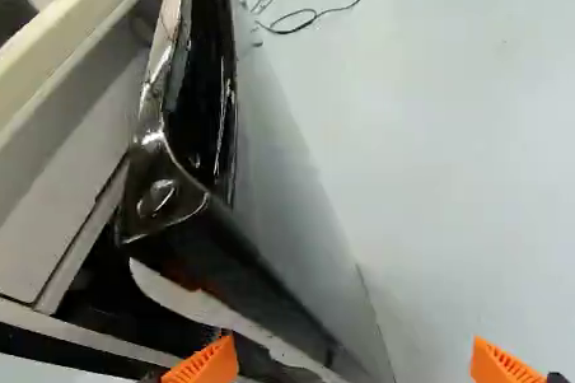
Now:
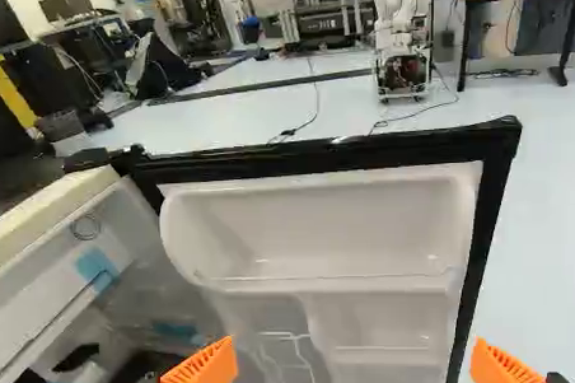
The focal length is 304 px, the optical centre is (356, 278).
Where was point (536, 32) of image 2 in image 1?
out of view
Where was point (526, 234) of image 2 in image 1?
[574, 74]
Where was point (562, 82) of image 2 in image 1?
out of view
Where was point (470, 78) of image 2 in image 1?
out of view
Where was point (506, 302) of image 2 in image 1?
[554, 147]
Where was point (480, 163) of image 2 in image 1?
out of view
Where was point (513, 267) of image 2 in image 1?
[560, 111]
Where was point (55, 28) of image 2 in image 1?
out of view
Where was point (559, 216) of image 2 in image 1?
out of view
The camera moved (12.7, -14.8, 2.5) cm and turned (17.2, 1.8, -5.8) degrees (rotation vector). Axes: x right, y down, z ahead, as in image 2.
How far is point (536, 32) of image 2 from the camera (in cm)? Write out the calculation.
Match in image 1: out of view, so can't triangulate
Depth ≈ 289.2 cm
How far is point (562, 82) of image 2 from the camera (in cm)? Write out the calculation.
Match in image 1: out of view, so can't triangulate
Depth ≈ 278.0 cm
